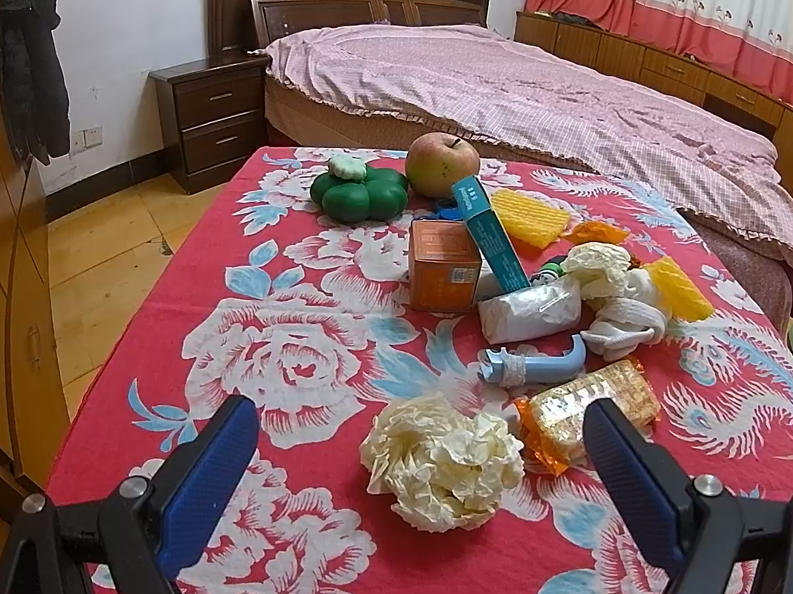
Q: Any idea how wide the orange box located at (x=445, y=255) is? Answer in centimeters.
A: 5
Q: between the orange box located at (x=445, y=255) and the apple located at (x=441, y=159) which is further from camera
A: apple
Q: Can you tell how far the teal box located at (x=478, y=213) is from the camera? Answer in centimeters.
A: 24
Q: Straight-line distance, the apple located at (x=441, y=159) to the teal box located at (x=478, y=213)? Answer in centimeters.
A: 16
